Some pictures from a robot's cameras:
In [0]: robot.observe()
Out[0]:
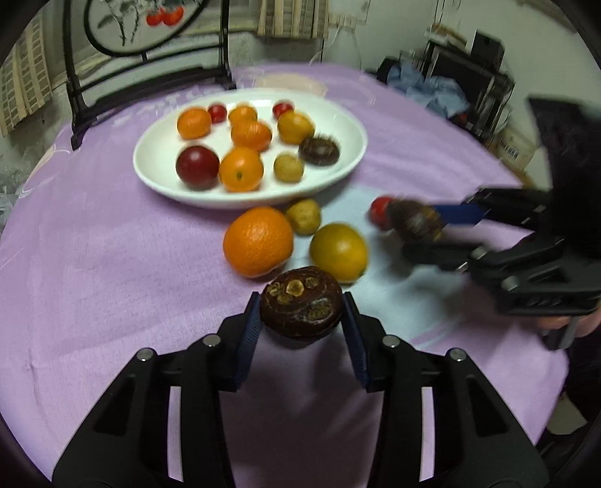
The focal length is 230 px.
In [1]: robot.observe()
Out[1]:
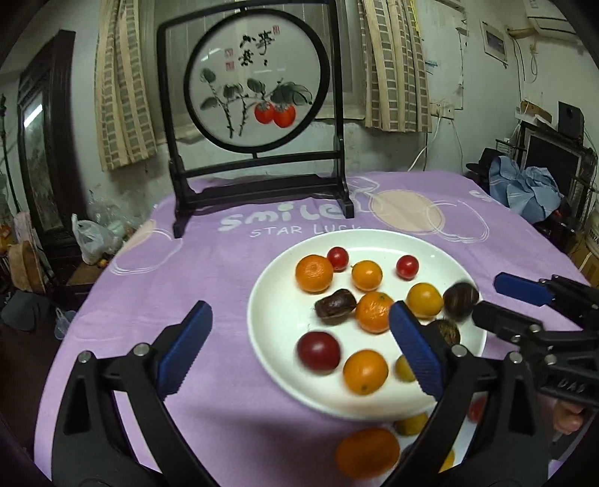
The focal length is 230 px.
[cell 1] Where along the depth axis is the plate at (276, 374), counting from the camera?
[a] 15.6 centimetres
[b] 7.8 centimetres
a

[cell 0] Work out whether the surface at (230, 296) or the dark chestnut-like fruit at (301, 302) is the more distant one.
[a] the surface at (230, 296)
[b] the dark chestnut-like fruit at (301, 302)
a

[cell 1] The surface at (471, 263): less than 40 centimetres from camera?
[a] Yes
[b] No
a

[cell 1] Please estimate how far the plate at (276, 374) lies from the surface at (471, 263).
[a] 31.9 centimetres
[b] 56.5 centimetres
a

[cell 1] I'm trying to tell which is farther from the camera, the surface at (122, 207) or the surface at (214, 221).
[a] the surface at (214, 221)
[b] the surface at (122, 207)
b

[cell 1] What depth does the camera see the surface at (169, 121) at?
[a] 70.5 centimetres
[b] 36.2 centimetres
b

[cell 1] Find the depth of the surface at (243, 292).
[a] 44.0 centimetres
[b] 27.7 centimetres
b

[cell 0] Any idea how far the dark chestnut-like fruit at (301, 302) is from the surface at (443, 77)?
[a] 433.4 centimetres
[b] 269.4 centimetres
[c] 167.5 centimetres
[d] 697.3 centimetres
c

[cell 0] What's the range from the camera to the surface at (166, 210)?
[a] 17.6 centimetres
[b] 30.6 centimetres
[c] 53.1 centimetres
a

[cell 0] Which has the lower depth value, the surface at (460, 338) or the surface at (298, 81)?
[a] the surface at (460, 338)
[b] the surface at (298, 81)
a

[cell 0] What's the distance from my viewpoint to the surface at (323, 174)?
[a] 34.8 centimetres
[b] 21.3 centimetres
b

